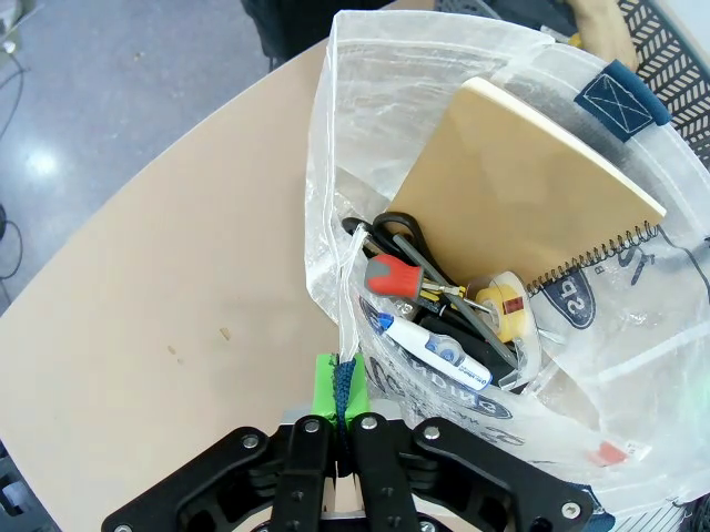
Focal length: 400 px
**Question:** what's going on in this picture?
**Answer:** a black gripper with green tips is holding the edge of a translucent bag on a light tabletop, with a notebook and various tools and stationery in the bag.

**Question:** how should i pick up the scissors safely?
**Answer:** grab them by the black handles and keep the blades closed and pointed away from you.

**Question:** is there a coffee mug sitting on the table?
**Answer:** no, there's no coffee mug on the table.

**Question:** Is the spot at pixel [296, 333] more distant from the camera than 60 cm? (Y/N)
**Answer:** N

**Question:** please estimate depth for the red-handled screwdriver seen at [388, 276]
Measure in centimetres.
**Answer:** 25.3 cm

